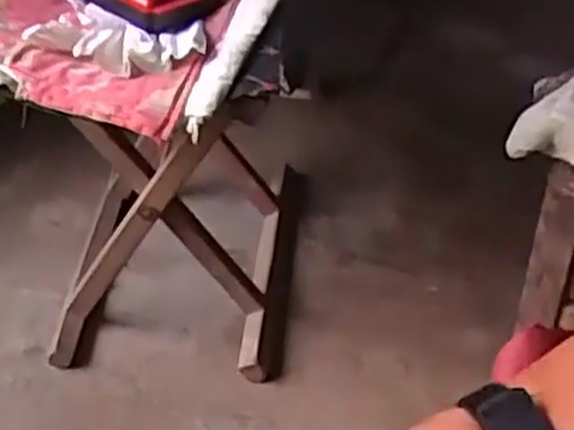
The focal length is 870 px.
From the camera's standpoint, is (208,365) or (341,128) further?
(341,128)

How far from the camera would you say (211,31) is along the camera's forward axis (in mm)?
739

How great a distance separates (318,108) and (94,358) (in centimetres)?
46.6

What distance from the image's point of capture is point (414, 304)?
3.224 feet

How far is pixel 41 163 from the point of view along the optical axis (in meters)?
1.09

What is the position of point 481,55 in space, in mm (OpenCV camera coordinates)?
(303, -248, 1351)

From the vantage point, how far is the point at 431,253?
1.02 metres

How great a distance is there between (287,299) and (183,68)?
400 mm

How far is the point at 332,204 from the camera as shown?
1.08 m

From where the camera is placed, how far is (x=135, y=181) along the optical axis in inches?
34.08

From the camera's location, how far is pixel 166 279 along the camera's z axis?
3.331 feet

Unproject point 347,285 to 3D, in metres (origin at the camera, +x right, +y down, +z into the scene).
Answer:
(0.069, 0.080, 1.024)

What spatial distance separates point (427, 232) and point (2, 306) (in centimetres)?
49.5

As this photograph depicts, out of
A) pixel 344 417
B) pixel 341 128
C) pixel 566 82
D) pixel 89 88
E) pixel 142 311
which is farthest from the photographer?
pixel 341 128

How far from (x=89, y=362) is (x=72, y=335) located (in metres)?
0.03

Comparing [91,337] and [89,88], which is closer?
[89,88]

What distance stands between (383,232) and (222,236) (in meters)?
0.19

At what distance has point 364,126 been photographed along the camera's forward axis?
1224 millimetres

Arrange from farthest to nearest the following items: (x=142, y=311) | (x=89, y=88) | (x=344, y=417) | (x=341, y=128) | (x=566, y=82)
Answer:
1. (x=341, y=128)
2. (x=142, y=311)
3. (x=344, y=417)
4. (x=566, y=82)
5. (x=89, y=88)

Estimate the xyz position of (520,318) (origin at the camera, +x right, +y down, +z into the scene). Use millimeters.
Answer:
(233, 102, 894)

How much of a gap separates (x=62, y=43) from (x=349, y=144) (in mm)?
551

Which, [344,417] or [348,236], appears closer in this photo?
[344,417]

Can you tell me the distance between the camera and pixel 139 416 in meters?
0.90
